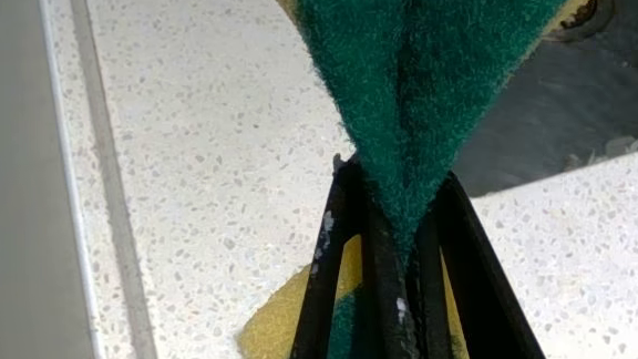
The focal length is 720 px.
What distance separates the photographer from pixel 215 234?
357 mm

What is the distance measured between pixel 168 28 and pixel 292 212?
14.7 centimetres

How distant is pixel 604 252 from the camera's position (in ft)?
1.115

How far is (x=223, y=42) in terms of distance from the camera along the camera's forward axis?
1.383ft

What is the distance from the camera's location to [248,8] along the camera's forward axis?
0.435 m

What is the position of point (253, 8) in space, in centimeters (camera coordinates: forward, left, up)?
(43.4, 3.9, 10.2)

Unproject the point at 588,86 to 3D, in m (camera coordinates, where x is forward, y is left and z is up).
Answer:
(0.680, -0.256, 0.087)

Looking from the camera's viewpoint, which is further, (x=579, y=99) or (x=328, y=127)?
(x=579, y=99)

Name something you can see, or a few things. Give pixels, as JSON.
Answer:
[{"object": "sponge", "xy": [424, 12]}]

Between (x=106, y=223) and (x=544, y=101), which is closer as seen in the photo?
(x=106, y=223)

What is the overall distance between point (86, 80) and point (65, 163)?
5.8 cm

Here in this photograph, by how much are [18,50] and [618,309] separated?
30.9 centimetres

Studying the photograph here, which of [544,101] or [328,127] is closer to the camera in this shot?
[328,127]

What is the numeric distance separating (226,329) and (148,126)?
12.4cm

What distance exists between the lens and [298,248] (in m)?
0.348

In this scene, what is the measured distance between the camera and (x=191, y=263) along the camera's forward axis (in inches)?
13.78

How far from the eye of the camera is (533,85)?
67.9cm

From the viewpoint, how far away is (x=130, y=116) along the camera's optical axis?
1.298ft
